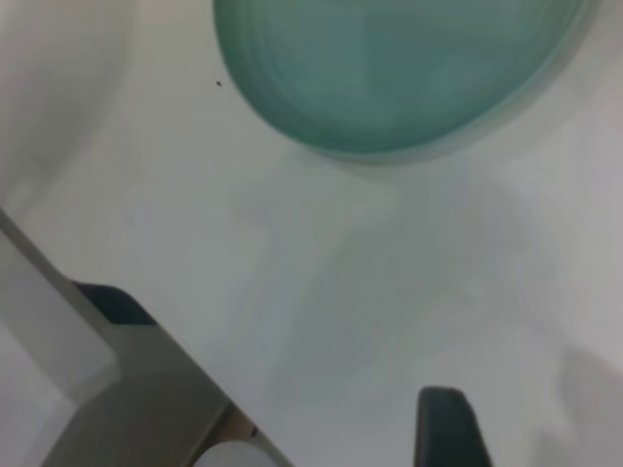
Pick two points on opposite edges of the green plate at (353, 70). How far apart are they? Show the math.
Physical size ≈ 15.5 cm
Edge pixels: (229, 70), (541, 70)
Apparent size = 541 - 229 = 312 px
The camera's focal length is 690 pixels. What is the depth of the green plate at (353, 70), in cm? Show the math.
Depth = focal length · physical size / apparent size = 690 · 15.5 / 312 = 34.3 cm
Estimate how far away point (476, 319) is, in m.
0.318
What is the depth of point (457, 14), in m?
0.333
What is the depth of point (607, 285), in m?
0.294
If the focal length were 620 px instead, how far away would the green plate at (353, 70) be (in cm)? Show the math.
Depth = focal length · physical size / apparent size = 620 · 15.5 / 312 = 30.8 cm
